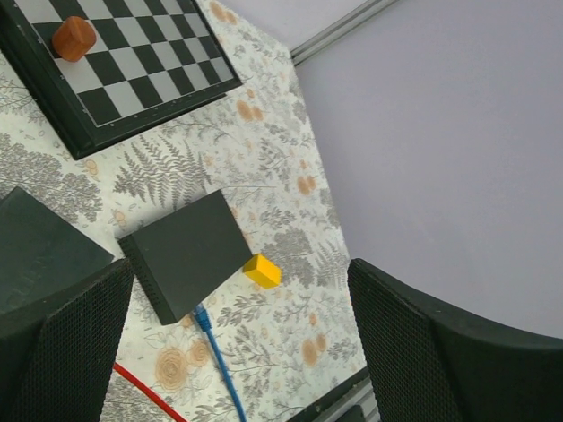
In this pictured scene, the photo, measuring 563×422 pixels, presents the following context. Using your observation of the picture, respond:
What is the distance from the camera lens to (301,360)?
0.560 m

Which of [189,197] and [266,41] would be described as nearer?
[189,197]

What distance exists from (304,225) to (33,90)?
469mm

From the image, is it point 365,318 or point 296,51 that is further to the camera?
point 296,51

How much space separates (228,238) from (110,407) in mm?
221

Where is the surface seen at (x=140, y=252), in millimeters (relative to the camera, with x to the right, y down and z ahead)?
(-137, 40, 362)

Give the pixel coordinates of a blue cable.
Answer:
(220, 361)

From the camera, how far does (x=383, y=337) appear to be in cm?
11.6

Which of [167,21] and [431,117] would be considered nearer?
[167,21]

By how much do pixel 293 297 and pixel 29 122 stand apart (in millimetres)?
420

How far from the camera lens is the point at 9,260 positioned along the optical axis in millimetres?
265

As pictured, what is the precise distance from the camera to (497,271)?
730 mm

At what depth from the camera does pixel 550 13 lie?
698mm

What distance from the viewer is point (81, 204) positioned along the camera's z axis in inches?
13.88

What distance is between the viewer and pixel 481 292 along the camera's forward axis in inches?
29.22

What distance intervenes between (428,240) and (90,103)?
664mm

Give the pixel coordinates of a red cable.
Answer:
(144, 389)

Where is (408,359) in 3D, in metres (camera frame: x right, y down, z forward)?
(0.031, 0.037, 0.098)

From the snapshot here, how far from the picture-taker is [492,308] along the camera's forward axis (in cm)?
73.3
